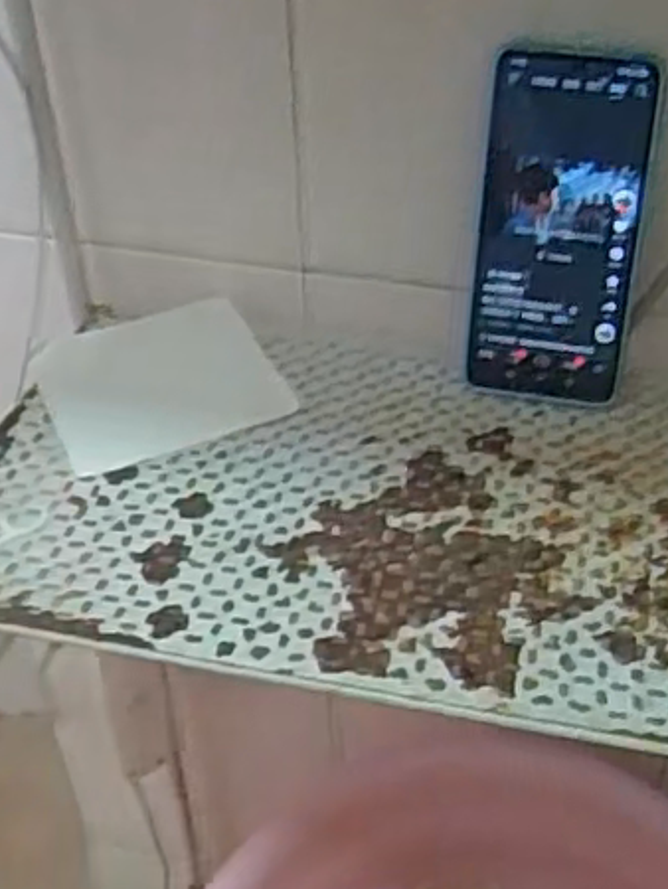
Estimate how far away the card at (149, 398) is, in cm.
61.0
